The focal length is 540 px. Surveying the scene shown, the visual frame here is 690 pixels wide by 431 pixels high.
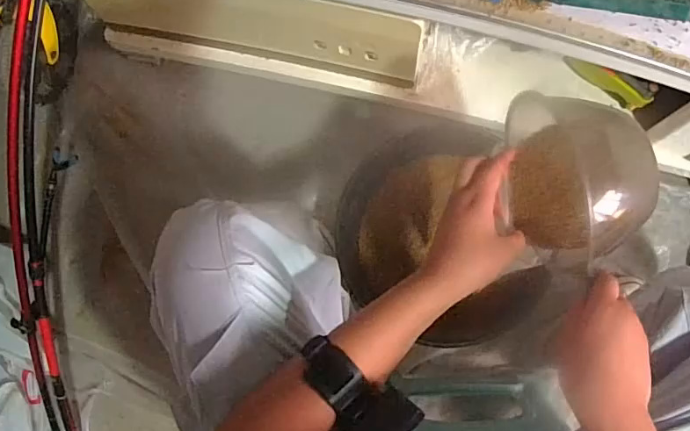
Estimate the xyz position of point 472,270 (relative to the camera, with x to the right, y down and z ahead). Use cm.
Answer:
(10.5, 4.6, 43.7)

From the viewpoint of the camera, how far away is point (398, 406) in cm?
39.2

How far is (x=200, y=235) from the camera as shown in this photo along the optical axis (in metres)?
0.46

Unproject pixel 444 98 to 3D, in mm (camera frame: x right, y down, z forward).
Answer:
(153, -185, 830)

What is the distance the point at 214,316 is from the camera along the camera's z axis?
42.8 cm

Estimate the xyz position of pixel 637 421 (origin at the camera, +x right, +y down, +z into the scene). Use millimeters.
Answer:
(198, 153, 323)

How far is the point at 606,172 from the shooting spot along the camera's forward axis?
463 mm

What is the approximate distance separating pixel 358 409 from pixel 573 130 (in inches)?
12.55

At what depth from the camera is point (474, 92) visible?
829 millimetres

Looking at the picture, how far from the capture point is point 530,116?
48.4 cm

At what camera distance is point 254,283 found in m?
0.45

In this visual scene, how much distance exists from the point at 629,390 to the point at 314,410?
0.765ft

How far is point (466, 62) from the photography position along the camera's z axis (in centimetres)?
85.4

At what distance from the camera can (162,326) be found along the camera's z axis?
0.45m
